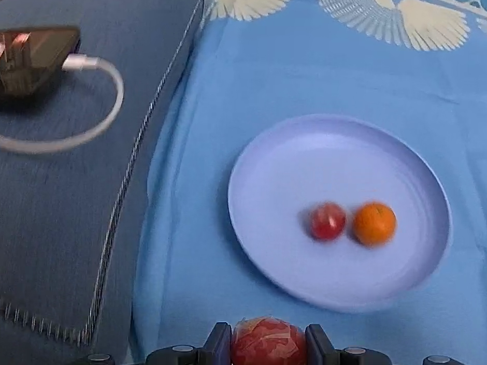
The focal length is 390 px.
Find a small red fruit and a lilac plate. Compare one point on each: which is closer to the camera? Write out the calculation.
Small red fruit: pixel (327, 221), depth: about 31.5 cm
Lilac plate: pixel (282, 152), depth: about 36.4 cm
Compare the depths: 31.5 < 36.4
Closer to the camera: small red fruit
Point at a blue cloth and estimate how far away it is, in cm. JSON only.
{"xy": [308, 75], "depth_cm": 44.3}
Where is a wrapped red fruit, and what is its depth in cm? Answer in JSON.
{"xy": [269, 360], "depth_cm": 13.3}
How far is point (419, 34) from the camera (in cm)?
50.8
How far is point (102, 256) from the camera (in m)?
0.25
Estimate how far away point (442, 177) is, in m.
0.38
